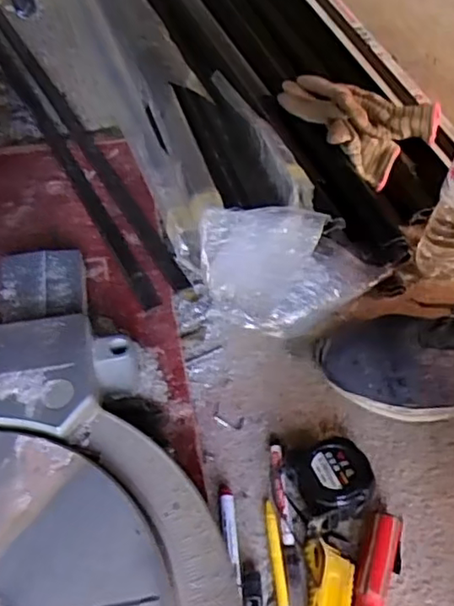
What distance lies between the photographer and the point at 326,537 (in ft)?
1.691

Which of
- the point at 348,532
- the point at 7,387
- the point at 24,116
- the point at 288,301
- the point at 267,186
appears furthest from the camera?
the point at 24,116

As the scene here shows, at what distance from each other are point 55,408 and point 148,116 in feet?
1.322

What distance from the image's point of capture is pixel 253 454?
572 millimetres

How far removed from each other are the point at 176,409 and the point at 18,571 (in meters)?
0.199

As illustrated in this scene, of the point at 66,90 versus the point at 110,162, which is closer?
the point at 110,162

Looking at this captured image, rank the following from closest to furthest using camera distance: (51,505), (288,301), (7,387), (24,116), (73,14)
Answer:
(51,505)
(7,387)
(288,301)
(24,116)
(73,14)

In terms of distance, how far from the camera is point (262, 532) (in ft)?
1.734

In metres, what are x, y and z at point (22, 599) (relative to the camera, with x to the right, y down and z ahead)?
(-0.130, 0.188, 0.390)

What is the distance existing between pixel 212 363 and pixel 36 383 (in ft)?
0.656

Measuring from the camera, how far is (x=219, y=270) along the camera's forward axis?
60.6 centimetres

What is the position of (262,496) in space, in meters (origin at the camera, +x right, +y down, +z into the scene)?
(0.030, 0.170, 0.546)

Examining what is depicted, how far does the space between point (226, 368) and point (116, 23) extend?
0.520 metres

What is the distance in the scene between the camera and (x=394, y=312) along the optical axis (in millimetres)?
648

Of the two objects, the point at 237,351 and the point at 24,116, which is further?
the point at 24,116

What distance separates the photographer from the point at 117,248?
0.663 m

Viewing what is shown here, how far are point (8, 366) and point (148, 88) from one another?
0.410m

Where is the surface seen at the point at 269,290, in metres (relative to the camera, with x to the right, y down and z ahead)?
(0.042, -0.012, 0.611)

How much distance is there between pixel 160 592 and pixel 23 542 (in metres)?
0.098

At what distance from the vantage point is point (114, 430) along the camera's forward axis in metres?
0.482

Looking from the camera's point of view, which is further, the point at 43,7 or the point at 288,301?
the point at 43,7

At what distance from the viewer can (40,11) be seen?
3.211ft

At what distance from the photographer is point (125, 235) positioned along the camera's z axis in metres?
0.680
